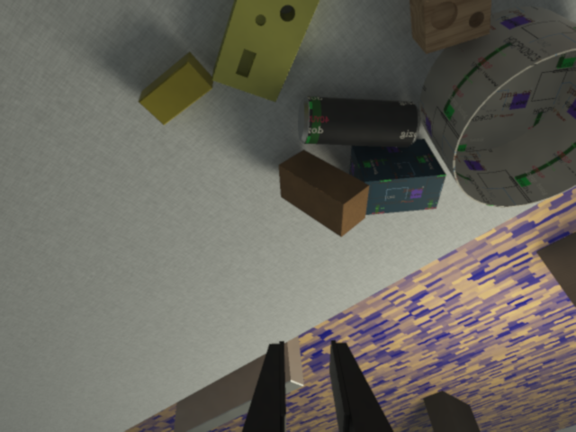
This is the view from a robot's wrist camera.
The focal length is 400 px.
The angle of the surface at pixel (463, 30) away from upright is 90°.
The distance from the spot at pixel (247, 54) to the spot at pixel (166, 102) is 4 in.
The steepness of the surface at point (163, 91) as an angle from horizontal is 0°.
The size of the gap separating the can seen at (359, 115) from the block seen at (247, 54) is 1 in.
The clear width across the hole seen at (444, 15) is 1 in.
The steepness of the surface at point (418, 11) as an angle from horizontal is 90°.
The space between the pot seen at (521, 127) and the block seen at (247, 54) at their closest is 6 in.
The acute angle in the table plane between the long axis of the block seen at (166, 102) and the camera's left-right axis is 35°.
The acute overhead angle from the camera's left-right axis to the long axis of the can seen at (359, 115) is 6°.
